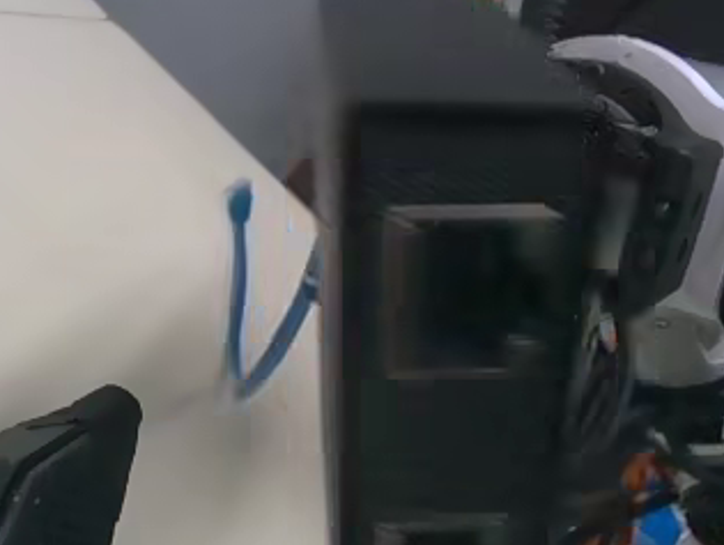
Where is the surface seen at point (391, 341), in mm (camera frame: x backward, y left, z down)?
(-96, -3, 7)

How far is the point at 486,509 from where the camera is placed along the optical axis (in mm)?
104

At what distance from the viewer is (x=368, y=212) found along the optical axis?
9.1 centimetres

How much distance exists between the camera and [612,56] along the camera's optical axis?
0.210m

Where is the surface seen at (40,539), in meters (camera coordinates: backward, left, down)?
(-0.071, 0.026, 0.021)

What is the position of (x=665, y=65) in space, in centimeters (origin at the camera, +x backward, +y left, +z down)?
(-19.9, -6.5, -4.4)

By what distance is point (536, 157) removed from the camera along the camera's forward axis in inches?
3.57

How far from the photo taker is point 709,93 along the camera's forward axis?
18.7 centimetres

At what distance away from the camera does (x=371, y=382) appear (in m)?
0.098

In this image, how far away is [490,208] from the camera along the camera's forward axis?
92 millimetres

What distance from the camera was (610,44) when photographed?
0.697ft

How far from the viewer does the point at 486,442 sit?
10.1cm
